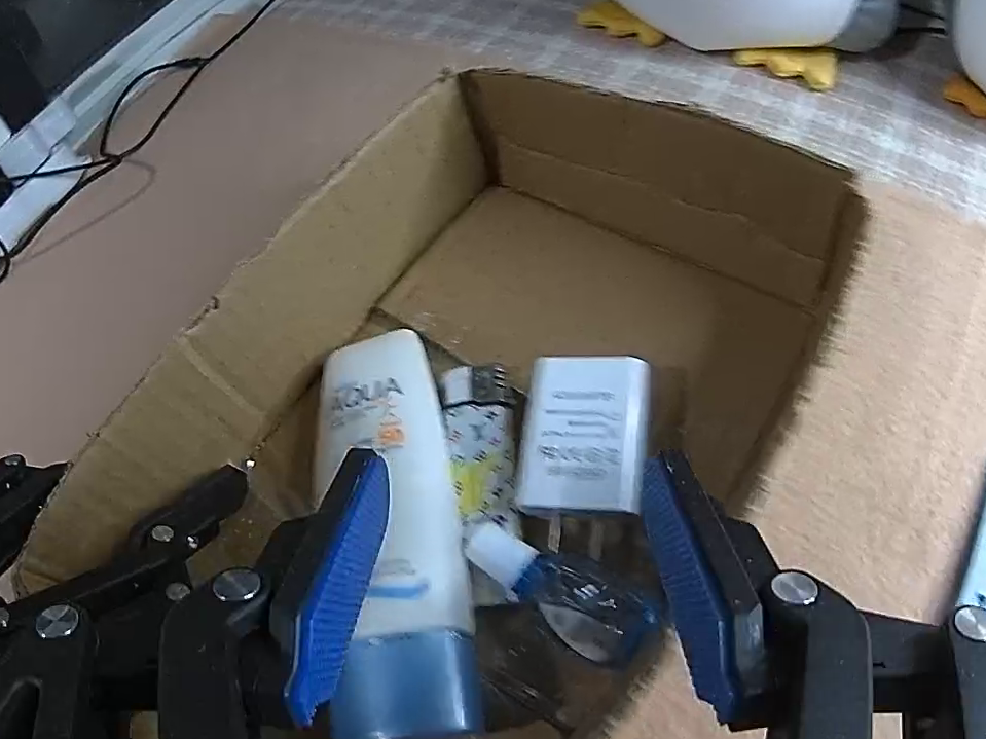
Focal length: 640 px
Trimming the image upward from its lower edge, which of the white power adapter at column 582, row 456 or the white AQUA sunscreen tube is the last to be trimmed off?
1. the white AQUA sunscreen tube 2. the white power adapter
2
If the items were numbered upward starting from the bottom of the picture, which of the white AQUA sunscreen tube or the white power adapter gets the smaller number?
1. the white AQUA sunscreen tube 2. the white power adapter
1
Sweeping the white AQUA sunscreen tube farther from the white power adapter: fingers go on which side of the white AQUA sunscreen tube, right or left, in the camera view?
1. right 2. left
1
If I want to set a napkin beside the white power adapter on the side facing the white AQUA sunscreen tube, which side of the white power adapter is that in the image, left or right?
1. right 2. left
2
